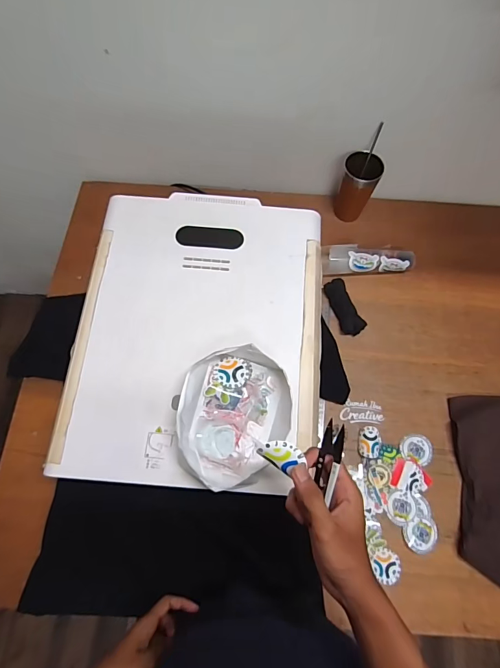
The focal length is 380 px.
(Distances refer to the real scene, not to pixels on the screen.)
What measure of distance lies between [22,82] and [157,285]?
151.7cm

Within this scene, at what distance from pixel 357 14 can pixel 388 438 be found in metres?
0.867

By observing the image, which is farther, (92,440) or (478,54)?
(478,54)

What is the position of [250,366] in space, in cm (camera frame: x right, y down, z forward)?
(0.2, 5.2, 59.5)

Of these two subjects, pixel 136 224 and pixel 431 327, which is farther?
pixel 431 327

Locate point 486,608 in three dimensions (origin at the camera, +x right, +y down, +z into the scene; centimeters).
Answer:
(40.5, 47.0, 64.3)

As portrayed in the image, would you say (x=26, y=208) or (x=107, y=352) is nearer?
(x=107, y=352)

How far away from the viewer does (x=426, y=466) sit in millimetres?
725

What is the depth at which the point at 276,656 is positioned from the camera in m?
0.382

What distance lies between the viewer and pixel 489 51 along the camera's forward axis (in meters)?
0.712

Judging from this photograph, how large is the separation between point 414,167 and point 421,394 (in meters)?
0.540

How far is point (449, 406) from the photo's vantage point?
2.470 feet

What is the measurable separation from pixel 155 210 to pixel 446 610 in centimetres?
87.0

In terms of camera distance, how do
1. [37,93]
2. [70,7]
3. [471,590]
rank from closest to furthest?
[471,590]
[70,7]
[37,93]

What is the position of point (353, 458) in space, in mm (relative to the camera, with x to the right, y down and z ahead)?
(200, 240, 722)

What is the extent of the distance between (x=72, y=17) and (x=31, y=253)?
938 millimetres

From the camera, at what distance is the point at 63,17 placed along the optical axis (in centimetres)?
139.1

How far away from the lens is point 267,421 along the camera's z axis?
0.572 meters

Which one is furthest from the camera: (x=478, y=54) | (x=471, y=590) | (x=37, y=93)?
(x=37, y=93)

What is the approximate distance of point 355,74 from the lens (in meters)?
0.832

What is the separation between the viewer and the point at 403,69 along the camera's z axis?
79.6 centimetres

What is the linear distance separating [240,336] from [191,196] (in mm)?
304

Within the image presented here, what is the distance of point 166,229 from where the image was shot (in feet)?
2.262
